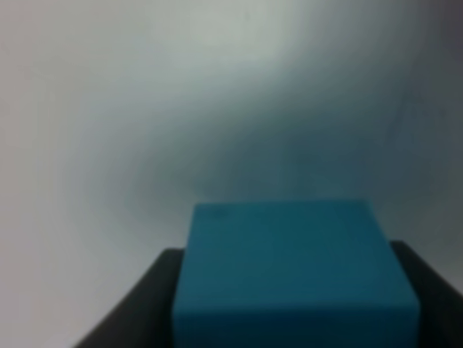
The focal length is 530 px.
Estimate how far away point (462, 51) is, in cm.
13.9
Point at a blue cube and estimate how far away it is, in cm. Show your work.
Pixel: (278, 274)
Edge pixels: (180, 274), (404, 274)
Apparent size = 404 - 180 = 224 px
Actual size ≈ 4.1 cm
Distance from the camera = focal length * actual size / apparent size = 530 * 4.1 / 224 = 9.7 cm
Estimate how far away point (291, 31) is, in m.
0.142
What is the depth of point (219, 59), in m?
0.145
